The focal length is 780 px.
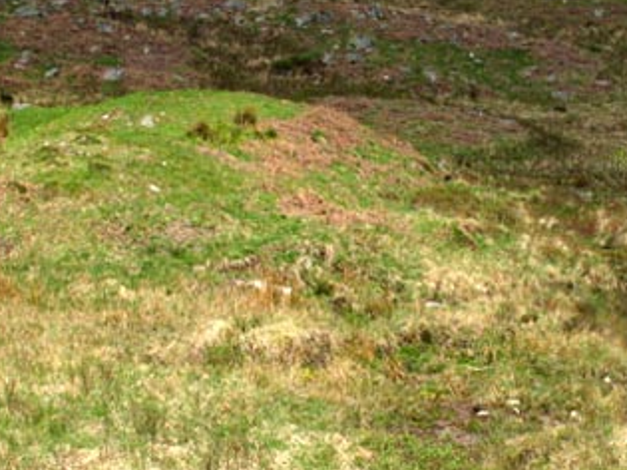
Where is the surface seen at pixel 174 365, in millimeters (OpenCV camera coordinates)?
(-2987, 2816, 17141)

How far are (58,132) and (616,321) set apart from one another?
21.1 meters

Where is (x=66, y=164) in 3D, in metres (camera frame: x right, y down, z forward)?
(-8.20, -2.36, 26.77)

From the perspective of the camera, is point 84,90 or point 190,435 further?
point 84,90

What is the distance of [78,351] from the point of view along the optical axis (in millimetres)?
17159

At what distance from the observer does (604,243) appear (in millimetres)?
31542

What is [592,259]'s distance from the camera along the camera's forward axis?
28.8m

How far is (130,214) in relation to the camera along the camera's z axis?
24600 millimetres

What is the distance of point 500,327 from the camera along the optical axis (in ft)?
68.6

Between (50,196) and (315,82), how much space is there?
33.3 meters

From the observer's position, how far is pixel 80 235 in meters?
23.3

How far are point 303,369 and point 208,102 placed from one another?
67.9ft

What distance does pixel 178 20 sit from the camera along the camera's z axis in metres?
62.4

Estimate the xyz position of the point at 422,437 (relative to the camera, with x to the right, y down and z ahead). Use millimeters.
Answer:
(2182, 4012, 15411)

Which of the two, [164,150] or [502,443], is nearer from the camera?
[502,443]

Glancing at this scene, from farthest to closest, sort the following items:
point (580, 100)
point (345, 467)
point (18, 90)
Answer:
point (580, 100) → point (18, 90) → point (345, 467)

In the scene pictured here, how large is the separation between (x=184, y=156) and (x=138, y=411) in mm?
15620

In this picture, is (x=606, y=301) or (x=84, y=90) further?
(x=84, y=90)

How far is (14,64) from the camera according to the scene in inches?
1953

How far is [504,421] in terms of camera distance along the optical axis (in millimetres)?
16250

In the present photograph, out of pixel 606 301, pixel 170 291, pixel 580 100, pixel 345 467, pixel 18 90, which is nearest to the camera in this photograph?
pixel 345 467

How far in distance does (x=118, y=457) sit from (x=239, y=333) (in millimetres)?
5828

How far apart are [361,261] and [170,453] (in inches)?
476
